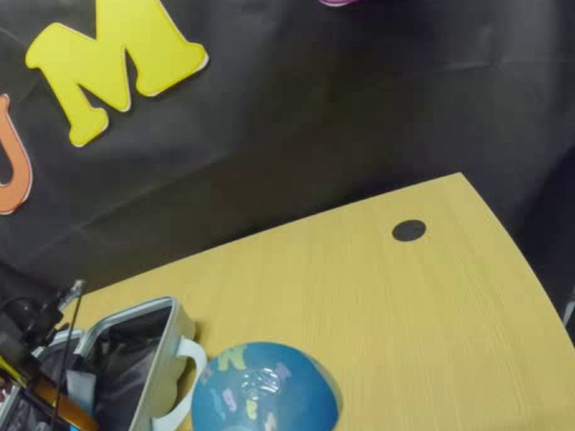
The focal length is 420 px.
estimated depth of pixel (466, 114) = 57.9 cm
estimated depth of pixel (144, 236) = 81.0 cm
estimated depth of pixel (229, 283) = 64.8 cm
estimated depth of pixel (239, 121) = 65.7 cm
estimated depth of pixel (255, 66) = 60.0 cm
